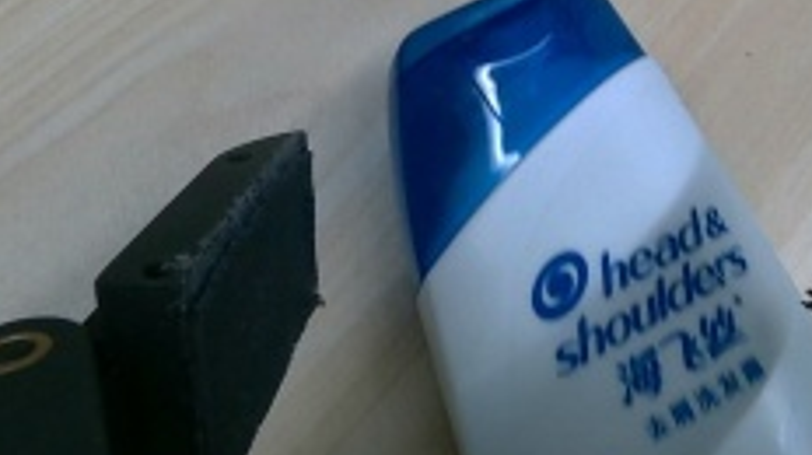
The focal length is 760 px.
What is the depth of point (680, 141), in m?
0.119
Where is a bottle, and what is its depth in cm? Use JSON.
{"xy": [589, 288], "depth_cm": 10.8}
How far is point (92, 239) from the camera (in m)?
0.133
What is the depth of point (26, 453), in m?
0.053
